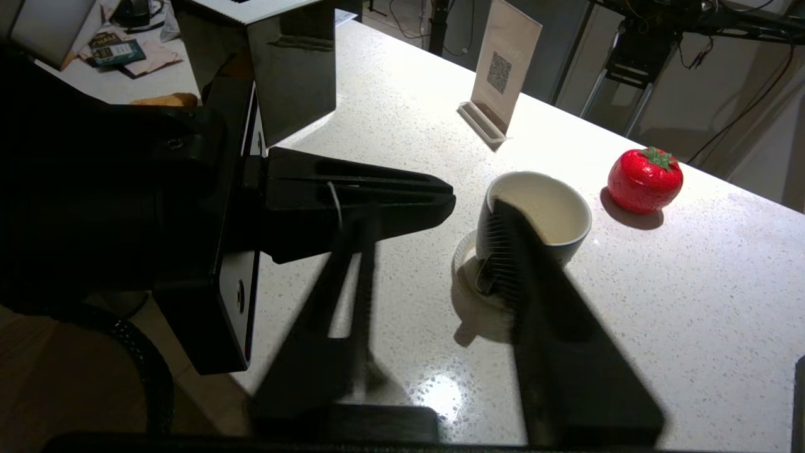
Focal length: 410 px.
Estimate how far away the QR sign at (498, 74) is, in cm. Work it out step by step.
Real size ≈ 4.1 cm
Endpoints: (495, 88), (503, 57)
Apparent size = √((503 - 495)² + (88 - 57)²) = 32 px
Distance from the camera = focal length × real size / apparent size = 410 × 4.1 / 32 = 52.5 cm
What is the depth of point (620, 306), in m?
0.40
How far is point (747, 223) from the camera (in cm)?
49.8
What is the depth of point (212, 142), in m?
0.13
